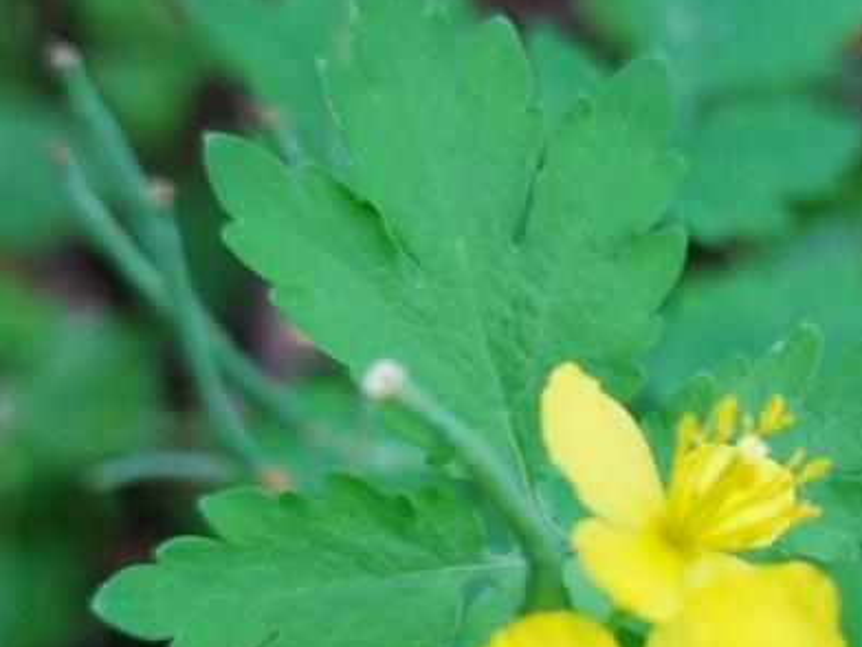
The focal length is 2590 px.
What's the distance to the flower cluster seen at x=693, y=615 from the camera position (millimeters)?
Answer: 132 millimeters
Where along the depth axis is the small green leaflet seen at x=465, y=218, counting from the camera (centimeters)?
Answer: 15.2 centimeters
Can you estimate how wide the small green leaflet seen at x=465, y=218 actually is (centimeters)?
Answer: 2.7 centimeters
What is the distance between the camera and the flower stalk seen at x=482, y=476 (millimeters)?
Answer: 132 millimeters
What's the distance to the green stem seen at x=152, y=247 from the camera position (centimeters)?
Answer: 17.5 centimeters
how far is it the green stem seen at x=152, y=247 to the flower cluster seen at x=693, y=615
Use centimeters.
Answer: 5.9 centimeters
